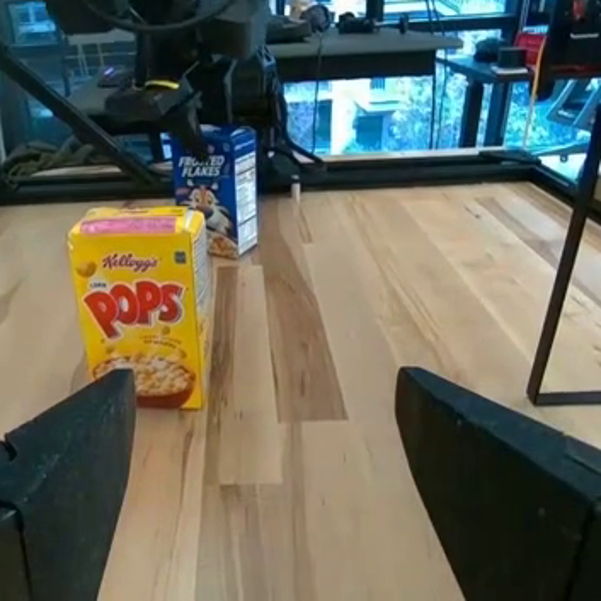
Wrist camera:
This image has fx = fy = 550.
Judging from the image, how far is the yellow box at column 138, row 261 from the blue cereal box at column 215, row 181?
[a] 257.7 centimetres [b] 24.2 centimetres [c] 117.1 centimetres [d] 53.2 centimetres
b
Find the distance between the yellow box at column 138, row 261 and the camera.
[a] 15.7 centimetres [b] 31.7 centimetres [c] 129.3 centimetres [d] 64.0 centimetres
b
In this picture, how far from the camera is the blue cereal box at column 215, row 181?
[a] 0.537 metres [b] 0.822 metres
a
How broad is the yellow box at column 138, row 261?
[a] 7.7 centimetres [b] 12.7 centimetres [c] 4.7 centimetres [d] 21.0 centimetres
a
